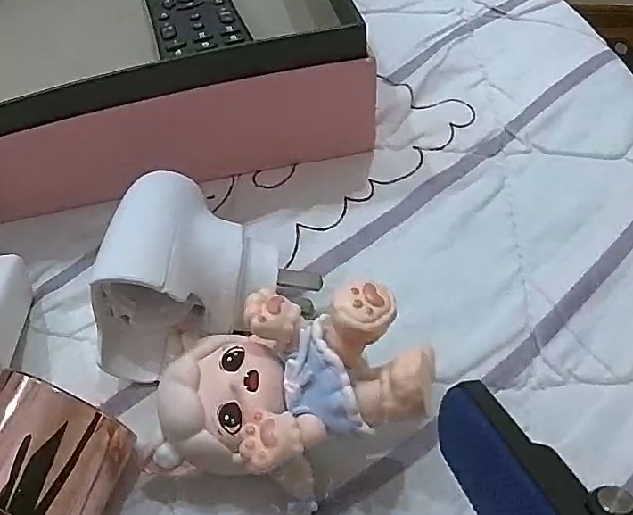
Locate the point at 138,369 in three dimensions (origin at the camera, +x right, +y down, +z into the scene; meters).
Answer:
(-0.058, 0.038, 0.173)

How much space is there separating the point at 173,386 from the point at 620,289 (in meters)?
0.157

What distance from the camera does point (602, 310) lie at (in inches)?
6.95

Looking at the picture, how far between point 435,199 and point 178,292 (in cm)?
10.8

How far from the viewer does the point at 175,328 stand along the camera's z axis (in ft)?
0.523

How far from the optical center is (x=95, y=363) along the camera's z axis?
0.177m

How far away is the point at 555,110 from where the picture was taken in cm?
22.8

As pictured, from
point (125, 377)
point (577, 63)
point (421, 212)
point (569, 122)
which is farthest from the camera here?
point (577, 63)

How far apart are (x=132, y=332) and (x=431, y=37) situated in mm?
201

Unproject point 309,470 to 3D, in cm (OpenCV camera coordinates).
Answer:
(0.0, 6.0, 14.7)

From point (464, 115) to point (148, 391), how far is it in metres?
0.169

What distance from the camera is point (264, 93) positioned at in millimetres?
188

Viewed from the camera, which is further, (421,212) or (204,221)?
(421,212)

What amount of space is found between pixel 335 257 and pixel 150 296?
0.068m

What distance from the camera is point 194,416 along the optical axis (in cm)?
13.5

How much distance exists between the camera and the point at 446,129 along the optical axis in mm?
225

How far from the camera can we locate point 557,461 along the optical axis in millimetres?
85

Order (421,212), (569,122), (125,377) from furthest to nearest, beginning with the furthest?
(569,122)
(421,212)
(125,377)

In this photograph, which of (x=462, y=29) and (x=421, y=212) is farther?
(x=462, y=29)

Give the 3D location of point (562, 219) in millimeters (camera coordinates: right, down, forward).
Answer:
(96, -13, 197)

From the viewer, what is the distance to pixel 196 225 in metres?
0.160

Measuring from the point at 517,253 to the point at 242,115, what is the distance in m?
0.112

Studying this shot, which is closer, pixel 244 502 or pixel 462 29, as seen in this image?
pixel 244 502
